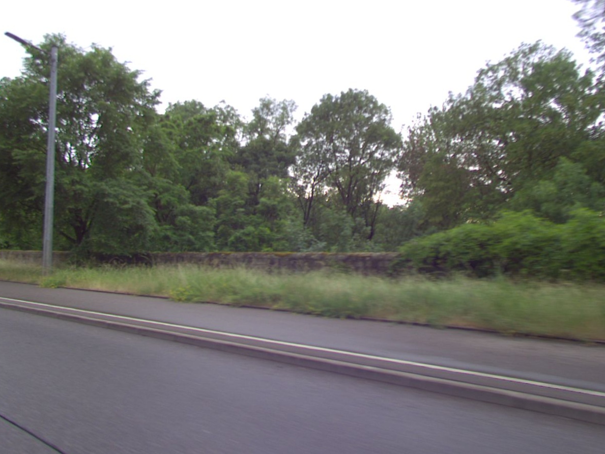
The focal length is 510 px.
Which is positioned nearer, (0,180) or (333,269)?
(333,269)

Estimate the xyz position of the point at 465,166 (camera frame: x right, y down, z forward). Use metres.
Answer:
(10.34, -3.71, 32.40)

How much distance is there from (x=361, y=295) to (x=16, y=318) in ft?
23.0

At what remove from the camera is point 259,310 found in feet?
33.6

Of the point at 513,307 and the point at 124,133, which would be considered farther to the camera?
the point at 124,133

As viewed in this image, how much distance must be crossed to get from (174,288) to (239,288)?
2.08m

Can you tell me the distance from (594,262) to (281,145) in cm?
3594

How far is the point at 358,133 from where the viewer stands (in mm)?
48522

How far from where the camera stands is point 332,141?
44.3m

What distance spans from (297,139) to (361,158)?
663 centimetres

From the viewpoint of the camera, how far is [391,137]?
4088cm

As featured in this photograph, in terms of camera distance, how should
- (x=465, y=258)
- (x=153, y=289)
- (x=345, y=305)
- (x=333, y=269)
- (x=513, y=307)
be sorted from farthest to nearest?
(x=333, y=269) → (x=153, y=289) → (x=465, y=258) → (x=345, y=305) → (x=513, y=307)

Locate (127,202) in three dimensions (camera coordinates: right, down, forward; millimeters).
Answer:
(-6911, -930, 19958)

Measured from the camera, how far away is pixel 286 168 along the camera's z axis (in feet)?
140

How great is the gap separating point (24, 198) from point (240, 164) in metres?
21.8

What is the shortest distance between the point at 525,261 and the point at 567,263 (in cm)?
89

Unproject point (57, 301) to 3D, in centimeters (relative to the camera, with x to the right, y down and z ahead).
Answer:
(-625, 184, 1282)

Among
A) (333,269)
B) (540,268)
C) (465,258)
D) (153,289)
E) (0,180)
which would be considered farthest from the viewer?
(0,180)

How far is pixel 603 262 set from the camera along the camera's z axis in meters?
10.7

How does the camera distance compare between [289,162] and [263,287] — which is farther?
[289,162]

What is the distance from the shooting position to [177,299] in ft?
39.4

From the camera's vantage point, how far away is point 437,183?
31538mm

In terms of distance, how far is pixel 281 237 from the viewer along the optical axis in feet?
62.8
